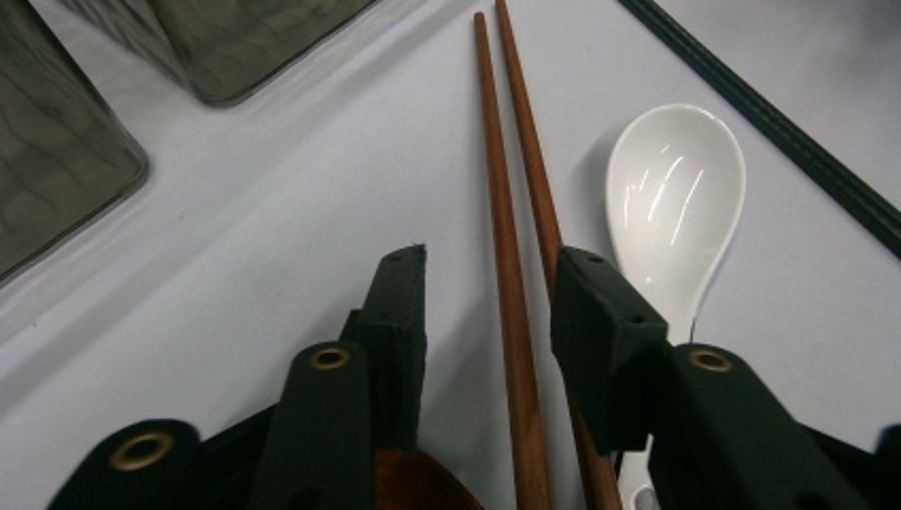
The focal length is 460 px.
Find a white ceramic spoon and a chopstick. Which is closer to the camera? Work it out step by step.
White ceramic spoon: at (676, 164), depth ≈ 14.2 cm
Chopstick: at (598, 474), depth ≈ 8.5 cm
Comparison: 8.5 < 14.2
Closer to the camera: chopstick
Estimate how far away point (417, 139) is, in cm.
16.0
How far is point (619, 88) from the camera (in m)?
0.18
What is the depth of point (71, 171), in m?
0.12
